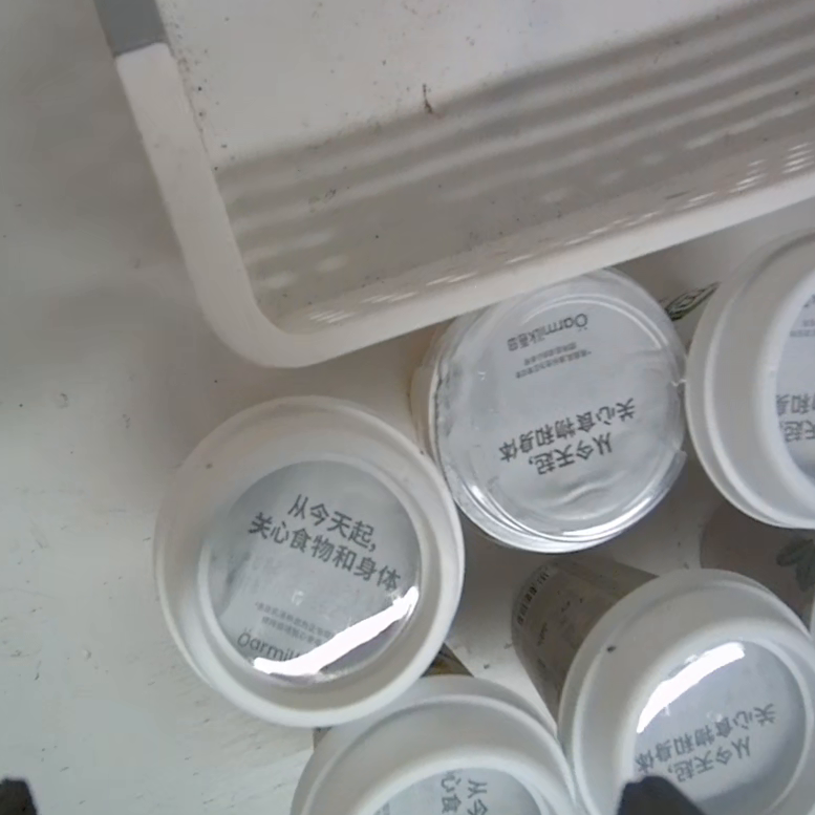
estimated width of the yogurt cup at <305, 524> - 7.0 cm
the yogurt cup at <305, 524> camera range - 16.2 cm
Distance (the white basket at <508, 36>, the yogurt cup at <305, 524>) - 16.3 cm
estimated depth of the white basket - 22.6 cm
